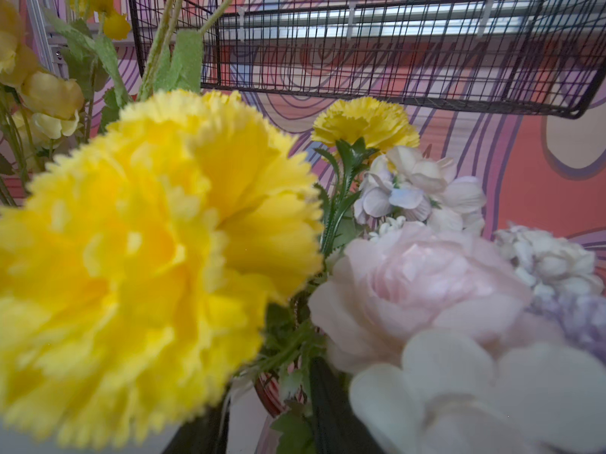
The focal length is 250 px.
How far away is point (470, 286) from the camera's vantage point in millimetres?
75

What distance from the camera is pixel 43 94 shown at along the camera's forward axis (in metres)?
0.198

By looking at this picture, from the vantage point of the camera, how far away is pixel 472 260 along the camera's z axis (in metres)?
0.080

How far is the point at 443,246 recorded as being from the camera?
83 millimetres

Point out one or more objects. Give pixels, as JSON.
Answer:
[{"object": "big yellow marigold", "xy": [138, 266]}]

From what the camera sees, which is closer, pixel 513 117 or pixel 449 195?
pixel 449 195

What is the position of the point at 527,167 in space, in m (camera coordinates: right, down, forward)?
(0.274, -0.069, 0.356)

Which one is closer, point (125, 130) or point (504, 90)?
point (125, 130)

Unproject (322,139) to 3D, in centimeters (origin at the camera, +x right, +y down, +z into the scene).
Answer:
(1.3, -6.2, 19.7)

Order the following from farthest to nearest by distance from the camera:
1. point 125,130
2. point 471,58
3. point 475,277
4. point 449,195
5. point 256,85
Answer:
point 256,85, point 471,58, point 449,195, point 475,277, point 125,130

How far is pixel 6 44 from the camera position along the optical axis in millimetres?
168

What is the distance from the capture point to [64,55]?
233 mm

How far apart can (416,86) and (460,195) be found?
0.268 m

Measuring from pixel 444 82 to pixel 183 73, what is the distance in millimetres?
326

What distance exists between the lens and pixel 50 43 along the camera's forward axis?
18.25 inches

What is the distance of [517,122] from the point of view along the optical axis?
345 mm

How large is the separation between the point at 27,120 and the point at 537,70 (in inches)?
20.97

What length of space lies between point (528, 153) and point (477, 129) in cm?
6.1
